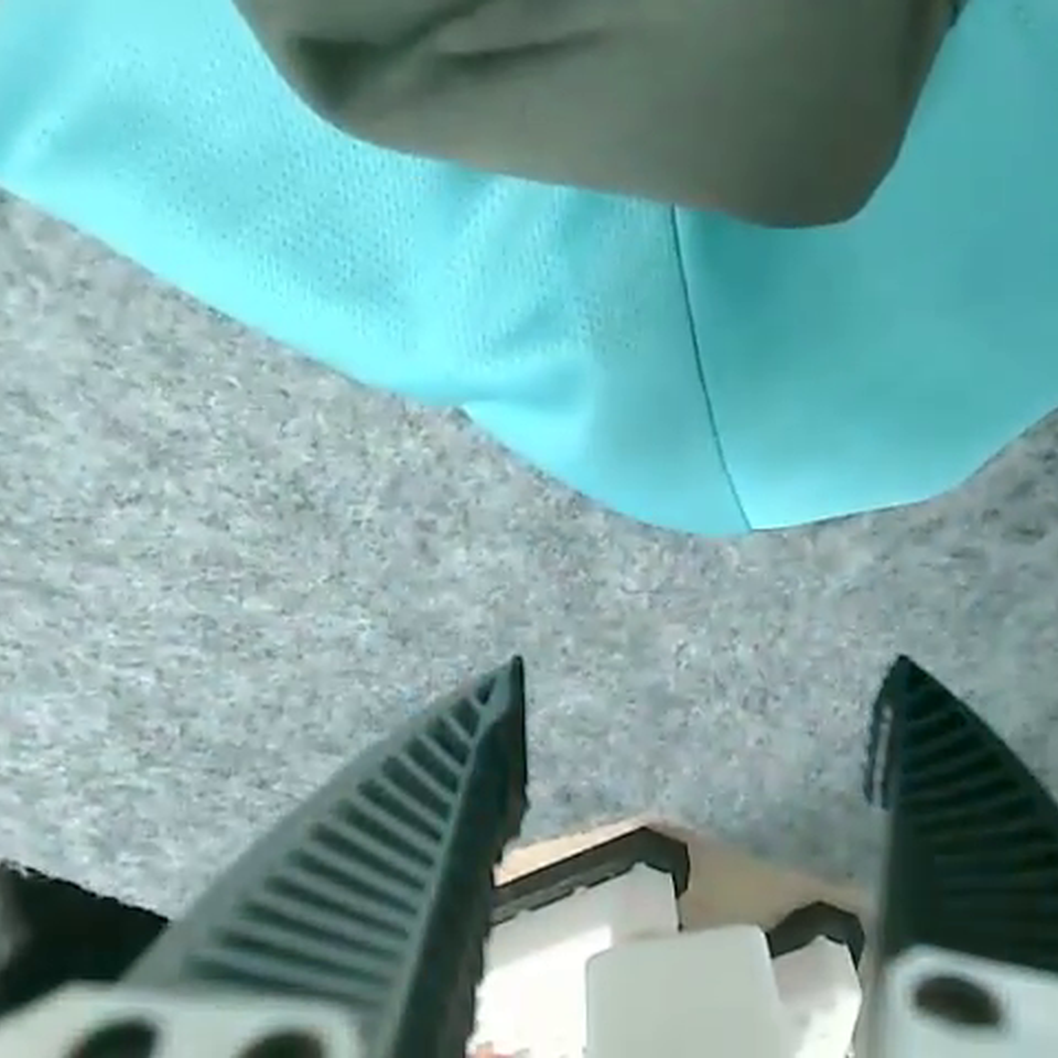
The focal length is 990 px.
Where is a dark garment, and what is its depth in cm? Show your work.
Position in the image: (761, 111)
Edge pixels: (320, 113), (911, 113)
Apparent size = 911 - 320 = 591 px
Actual size ≈ 7.0 cm
Distance from the camera = focal length · actual size / apparent size = 990 · 7.0 / 591 = 11.7 cm
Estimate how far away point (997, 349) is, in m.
0.166
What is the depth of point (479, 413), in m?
0.164
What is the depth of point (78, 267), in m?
0.159
